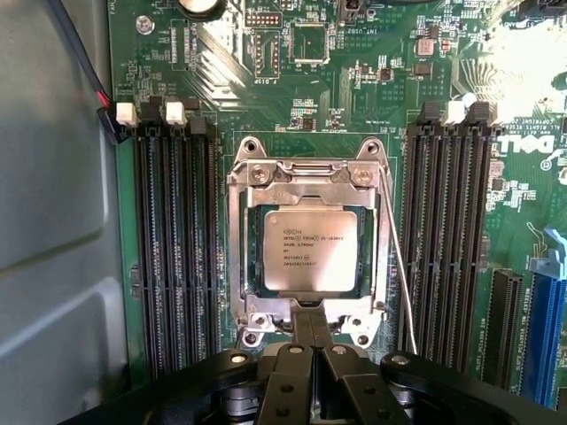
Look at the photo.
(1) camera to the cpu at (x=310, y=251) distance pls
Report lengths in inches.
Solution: 6.2 inches.
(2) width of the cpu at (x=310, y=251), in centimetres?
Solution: 4.3 centimetres.
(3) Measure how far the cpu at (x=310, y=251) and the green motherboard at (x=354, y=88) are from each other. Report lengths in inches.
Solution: 3.0 inches.
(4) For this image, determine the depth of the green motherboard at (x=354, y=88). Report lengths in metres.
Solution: 0.156 metres.
